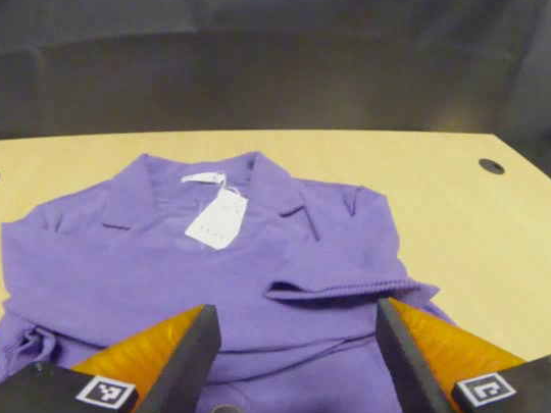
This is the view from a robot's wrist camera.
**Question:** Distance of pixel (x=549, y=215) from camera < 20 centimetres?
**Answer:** no

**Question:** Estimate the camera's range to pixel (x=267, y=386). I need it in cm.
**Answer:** roughly 21.2 centimetres

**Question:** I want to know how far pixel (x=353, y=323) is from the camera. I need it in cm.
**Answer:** roughly 23.2 centimetres

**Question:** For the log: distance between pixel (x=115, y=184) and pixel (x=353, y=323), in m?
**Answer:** roughly 0.337 metres

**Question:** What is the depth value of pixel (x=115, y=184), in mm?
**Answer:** roughly 389 millimetres

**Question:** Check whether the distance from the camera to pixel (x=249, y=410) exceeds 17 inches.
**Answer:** no

